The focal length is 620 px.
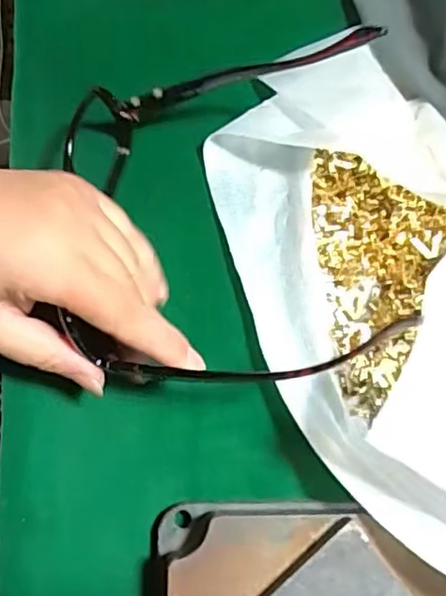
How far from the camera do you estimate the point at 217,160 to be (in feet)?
1.09

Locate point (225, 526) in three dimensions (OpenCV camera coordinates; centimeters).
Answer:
(0.1, 9.4, 26.0)

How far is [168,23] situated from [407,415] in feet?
0.92

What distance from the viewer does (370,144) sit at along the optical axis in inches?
12.50

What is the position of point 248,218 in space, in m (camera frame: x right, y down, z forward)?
(0.013, -0.042, 0.328)

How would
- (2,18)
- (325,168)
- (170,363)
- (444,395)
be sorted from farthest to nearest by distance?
1. (2,18)
2. (325,168)
3. (444,395)
4. (170,363)

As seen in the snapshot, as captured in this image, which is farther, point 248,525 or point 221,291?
point 221,291

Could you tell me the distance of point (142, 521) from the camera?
0.29 m

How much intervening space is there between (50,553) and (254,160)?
0.711 feet

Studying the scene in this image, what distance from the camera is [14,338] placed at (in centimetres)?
24.9

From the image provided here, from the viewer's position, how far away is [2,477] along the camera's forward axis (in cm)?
27.9

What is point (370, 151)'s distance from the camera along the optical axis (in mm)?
317

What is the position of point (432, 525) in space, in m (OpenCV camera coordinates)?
(0.088, 0.096, 0.267)

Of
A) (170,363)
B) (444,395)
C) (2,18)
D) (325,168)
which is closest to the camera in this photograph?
(170,363)

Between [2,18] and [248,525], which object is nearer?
[248,525]

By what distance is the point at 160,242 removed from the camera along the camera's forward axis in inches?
12.90

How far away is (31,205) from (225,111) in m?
0.14

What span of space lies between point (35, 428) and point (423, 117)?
9.61 inches

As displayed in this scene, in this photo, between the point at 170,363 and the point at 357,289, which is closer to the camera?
the point at 170,363

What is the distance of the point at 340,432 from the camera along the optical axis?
0.30 m

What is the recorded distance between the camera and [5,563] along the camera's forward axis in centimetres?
27.3

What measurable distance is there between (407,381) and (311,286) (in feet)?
0.21

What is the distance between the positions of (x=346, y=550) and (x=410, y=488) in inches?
1.76
